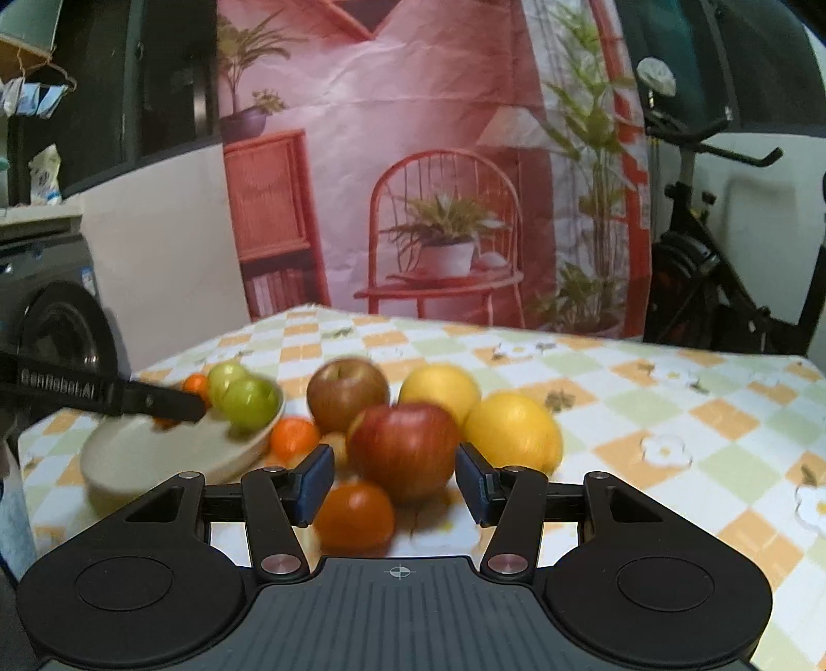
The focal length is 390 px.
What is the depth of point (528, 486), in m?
0.089
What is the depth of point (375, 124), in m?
0.809
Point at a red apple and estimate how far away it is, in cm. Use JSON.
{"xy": [406, 452], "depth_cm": 18.8}
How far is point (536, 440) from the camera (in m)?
0.194
